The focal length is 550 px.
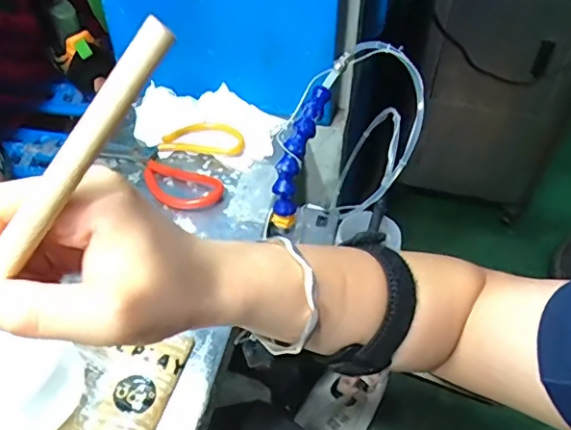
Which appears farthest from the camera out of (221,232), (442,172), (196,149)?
(442,172)

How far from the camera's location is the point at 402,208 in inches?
70.17

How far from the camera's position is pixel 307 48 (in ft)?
2.11

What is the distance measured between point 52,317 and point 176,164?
0.48 metres

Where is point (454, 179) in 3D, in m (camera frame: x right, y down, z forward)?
(0.520, -0.110, 1.699)

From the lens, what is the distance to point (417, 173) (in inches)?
66.46

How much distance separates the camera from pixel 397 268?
310 mm

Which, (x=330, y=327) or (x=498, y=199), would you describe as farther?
(x=498, y=199)

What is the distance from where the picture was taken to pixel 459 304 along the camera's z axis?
0.32m

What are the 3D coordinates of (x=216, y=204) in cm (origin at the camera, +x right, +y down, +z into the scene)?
(-7.6, -1.2, 61.0)

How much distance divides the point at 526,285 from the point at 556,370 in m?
0.07

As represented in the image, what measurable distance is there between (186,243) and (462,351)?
0.19 m

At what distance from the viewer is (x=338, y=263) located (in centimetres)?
29.3

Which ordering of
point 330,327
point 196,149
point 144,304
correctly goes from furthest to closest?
1. point 196,149
2. point 330,327
3. point 144,304

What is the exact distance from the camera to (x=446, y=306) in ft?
1.02

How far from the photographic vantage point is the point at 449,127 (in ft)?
5.18

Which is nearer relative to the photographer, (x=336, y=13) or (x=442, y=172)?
(x=336, y=13)

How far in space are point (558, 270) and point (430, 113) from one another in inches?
23.04

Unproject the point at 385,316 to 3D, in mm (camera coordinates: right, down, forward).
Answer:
(54, 55, 297)

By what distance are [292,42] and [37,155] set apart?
36.1 centimetres

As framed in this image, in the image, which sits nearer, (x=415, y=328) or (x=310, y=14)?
(x=415, y=328)

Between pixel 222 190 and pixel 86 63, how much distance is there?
30.4cm

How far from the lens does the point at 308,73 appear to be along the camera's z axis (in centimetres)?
66.5
